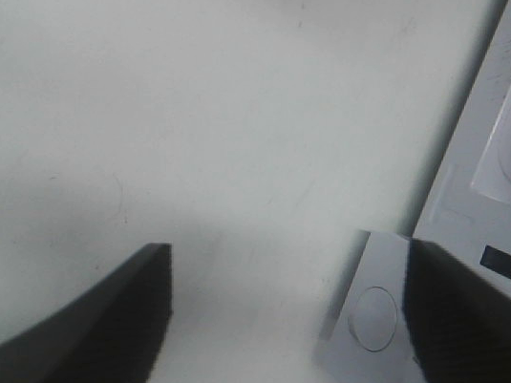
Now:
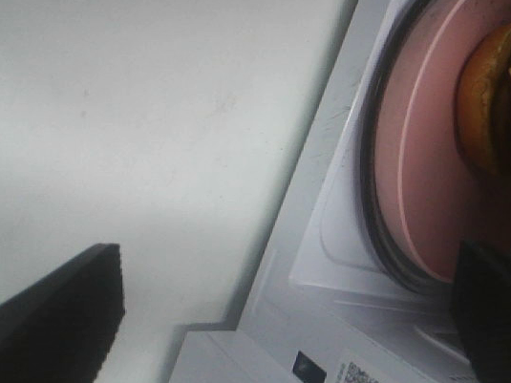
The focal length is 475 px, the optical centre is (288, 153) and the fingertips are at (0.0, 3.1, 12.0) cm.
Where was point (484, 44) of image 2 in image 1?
out of view
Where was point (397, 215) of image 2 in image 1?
out of view
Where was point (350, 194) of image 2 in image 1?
out of view
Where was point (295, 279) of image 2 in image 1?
[476, 188]
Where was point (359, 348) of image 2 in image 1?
out of view
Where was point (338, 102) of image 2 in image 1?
out of view
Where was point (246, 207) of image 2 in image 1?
[420, 130]
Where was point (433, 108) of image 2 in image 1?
out of view
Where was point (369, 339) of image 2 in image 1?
out of view
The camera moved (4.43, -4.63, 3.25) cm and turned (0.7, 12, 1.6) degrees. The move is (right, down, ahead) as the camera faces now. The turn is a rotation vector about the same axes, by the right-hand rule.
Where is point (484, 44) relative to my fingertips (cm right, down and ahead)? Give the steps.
In image 1: out of view, so can't triangulate
Depth ~ 31.2 cm
Right of the camera ~ 12.7 cm
Down from the camera ~ -7.1 cm
From the fingertips = (right, down, depth) - fingertips = (12.7, -7.1, 31.2) - (0.0, 3.1, 12.0) = (12.7, -10.2, 19.2) cm
Between the fingers? no
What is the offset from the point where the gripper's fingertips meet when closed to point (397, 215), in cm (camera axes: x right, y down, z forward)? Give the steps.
In image 1: out of view, so can't triangulate
Depth ~ 25.9 cm
Right of the camera = (x - centre x) * depth / focal length = (397 - 288) * 25.9 / 475 = 5.9 cm
Down from the camera = (y - centre y) * depth / focal length = (215 - 153) * 25.9 / 475 = 3.4 cm
From the fingertips = (right, down, depth) - fingertips = (5.9, 3.4, 25.9) - (0.0, 3.1, 12.0) = (5.9, 0.3, 13.9) cm
Between the fingers? no
